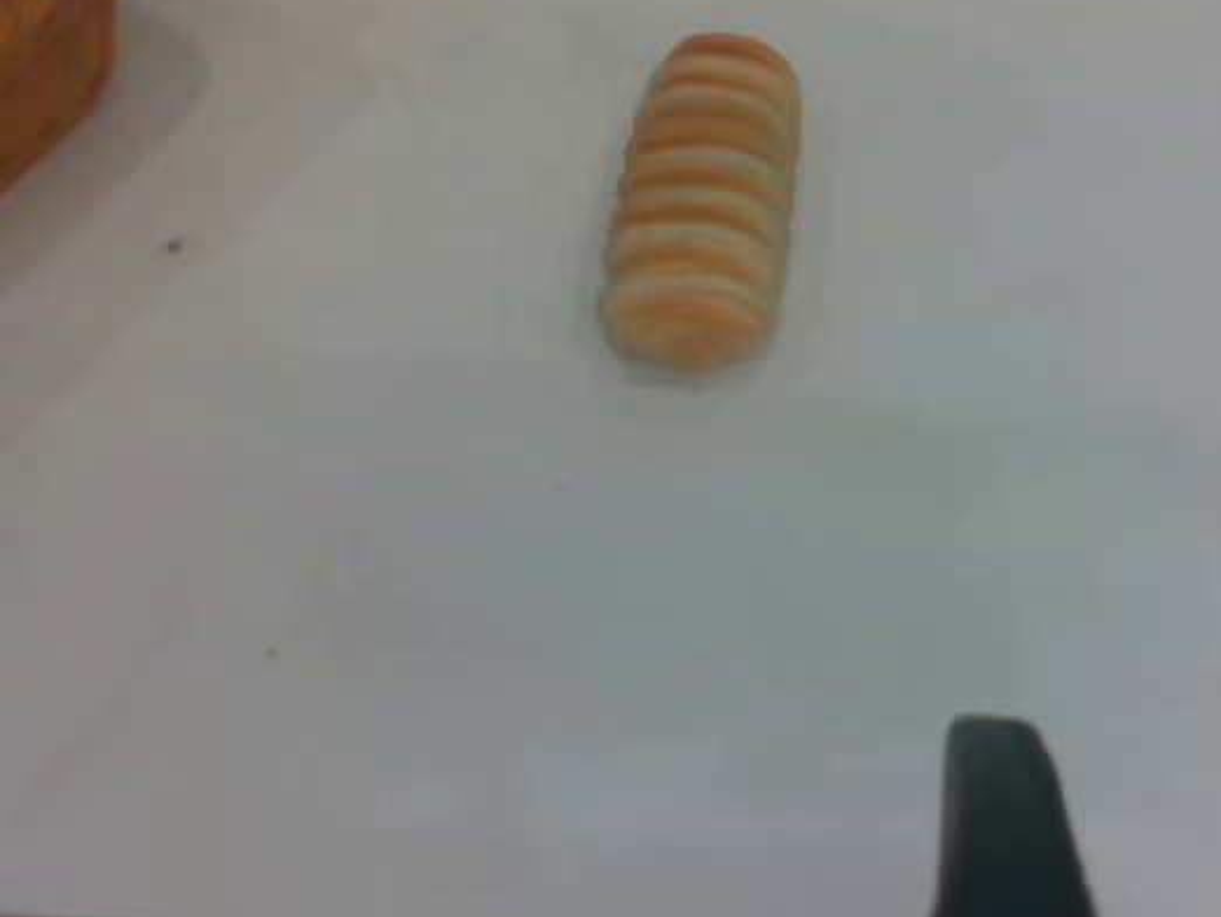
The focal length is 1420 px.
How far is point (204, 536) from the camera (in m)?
0.468
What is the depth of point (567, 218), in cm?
54.4
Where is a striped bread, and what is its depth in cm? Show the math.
Position in the image: (698, 237)
Edges: (618, 191), (790, 214)
Size in pixels = √((790 - 618)² + (214 - 191)²) = 174 px
Actual size ≈ 6.3 cm
Distance = focal length × actual size / size in pixels = 1420 × 6.3 / 174 = 51.4 cm
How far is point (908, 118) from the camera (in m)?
0.577
